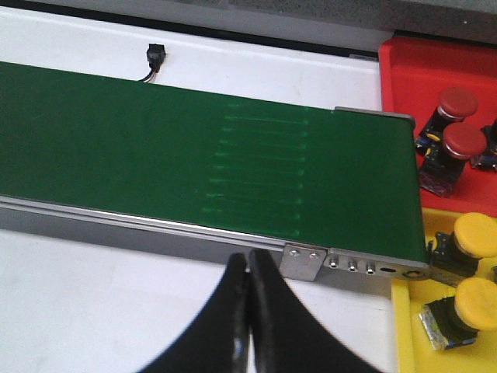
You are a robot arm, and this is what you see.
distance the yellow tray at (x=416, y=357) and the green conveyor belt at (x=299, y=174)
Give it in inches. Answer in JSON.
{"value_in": 7.0}
